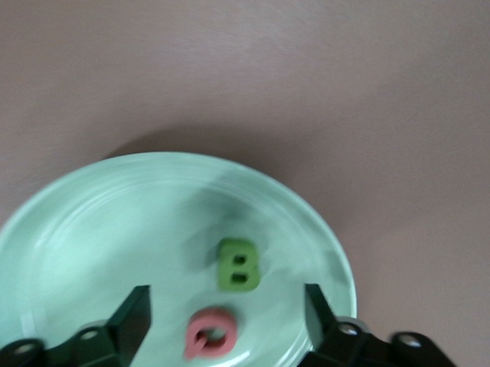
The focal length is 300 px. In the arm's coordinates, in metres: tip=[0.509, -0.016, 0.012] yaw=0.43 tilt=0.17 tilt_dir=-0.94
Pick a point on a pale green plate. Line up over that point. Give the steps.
Pale green plate: pixel (126, 222)
Where the gripper would land: (227, 284)
Offset right in the picture ≈ -0.054 m
Offset up in the picture ≈ 0.038 m
Picture right, in the arm's axes = (cos(yaw), sin(yaw)) = (cos(0.43), sin(0.43)) = (0.909, 0.417)
Picture up, in the arm's axes = (-sin(yaw), cos(yaw)) = (-0.417, 0.909)
Move = offset right * picture right + offset up * picture up = -0.054 * (0.909, 0.417) + 0.038 * (-0.417, 0.909) = (-0.065, 0.012) m
Goal = tip + move = (0.509, -0.016) + (-0.065, 0.012) = (0.444, -0.004) m
Distance to move = sqrt((-0.065)^2 + 0.012^2) = 0.066 m
Lined up before moving (within 0.02 m)? 0.066 >= 0.02, so no
